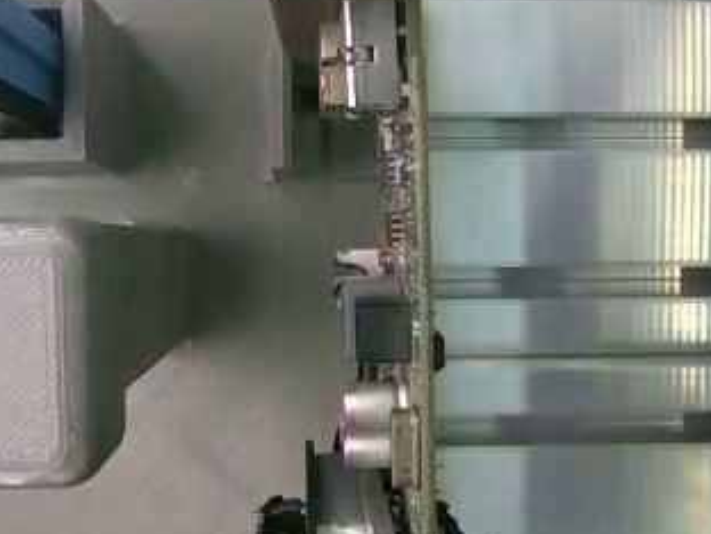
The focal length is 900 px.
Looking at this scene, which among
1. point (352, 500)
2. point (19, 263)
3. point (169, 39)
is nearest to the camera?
point (19, 263)

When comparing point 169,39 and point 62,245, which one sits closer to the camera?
point 62,245

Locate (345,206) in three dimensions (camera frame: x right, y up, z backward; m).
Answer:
(-0.003, 0.016, -0.233)

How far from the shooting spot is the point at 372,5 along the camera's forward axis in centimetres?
11.4

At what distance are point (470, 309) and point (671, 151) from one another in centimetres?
6.8

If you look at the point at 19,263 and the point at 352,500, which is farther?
the point at 352,500

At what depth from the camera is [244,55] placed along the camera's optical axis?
230 mm

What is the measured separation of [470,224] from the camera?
24.0cm

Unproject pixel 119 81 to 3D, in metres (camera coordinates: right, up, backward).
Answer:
(-0.058, 0.046, -0.218)

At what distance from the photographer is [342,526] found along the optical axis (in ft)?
0.393

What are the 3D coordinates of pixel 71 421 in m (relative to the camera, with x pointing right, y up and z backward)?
(-0.030, -0.016, -0.092)

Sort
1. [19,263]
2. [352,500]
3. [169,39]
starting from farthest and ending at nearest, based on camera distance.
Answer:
[169,39]
[352,500]
[19,263]

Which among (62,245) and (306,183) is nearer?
(62,245)

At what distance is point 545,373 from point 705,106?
0.083 m

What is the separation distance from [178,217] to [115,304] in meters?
0.127

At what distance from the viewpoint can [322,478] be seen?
0.133 metres

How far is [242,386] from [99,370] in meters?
0.139

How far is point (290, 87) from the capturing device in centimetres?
19.2

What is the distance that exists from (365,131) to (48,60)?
0.079 m

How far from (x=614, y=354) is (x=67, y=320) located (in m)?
0.182

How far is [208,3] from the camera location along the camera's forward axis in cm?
23.0

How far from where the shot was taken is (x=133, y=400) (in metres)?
0.231

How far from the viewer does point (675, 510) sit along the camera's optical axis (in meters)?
0.245
